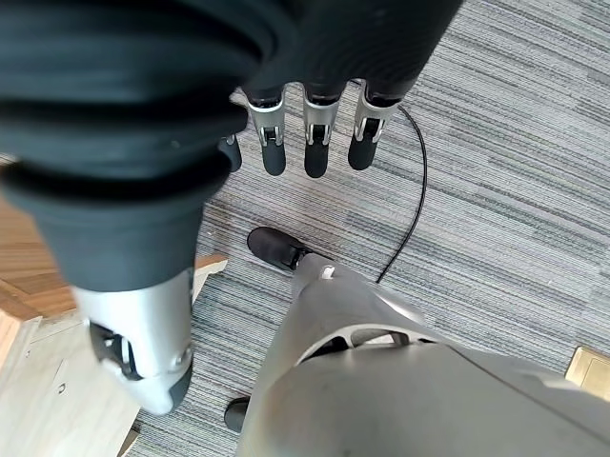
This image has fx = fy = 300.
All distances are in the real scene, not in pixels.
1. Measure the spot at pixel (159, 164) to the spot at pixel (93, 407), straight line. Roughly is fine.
about 15 in
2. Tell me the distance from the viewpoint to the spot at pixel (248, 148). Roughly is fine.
about 23 in
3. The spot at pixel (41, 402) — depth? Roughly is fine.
about 9 in
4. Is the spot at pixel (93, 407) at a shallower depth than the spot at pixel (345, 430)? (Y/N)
N
